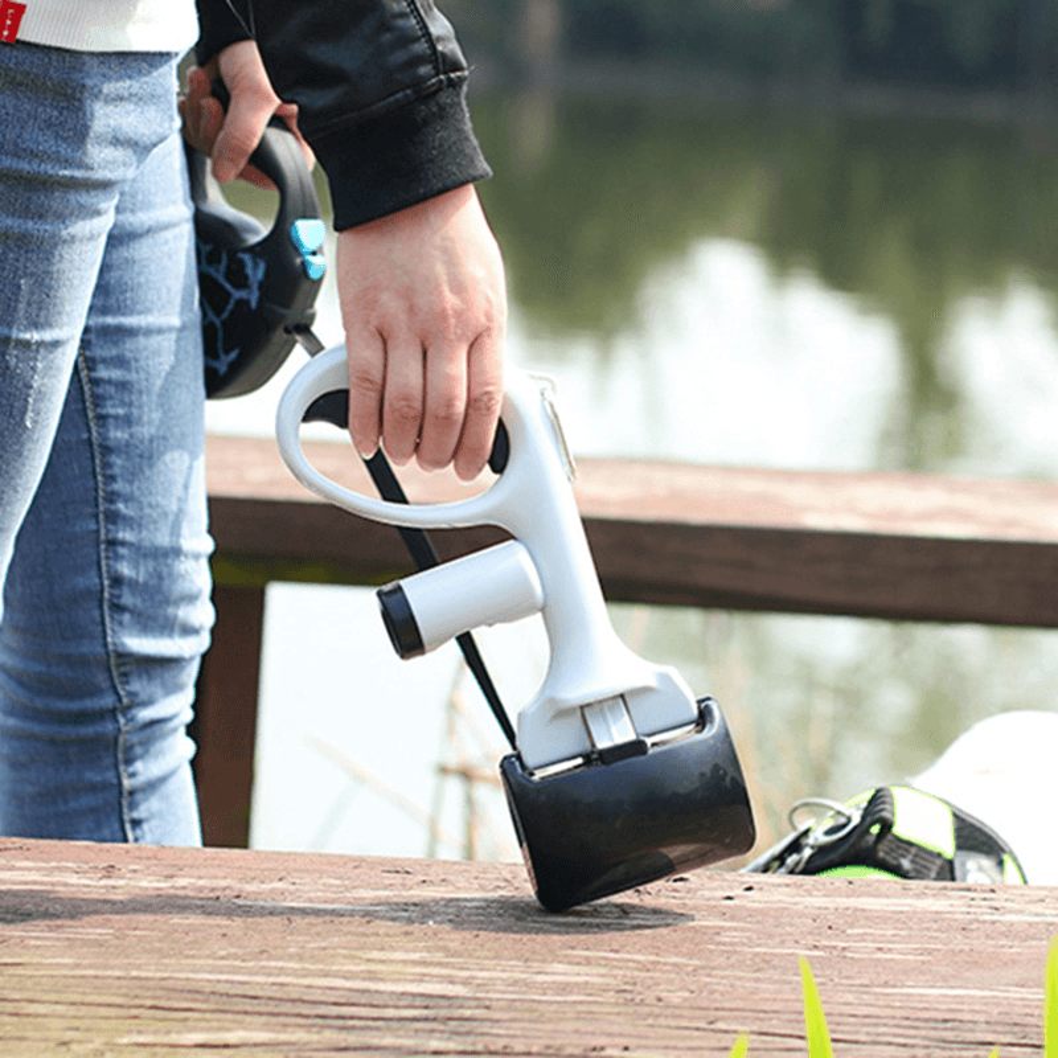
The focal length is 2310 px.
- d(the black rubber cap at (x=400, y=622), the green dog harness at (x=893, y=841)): 1.2 ft
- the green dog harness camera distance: 4.5 ft
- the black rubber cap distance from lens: 3.8 ft
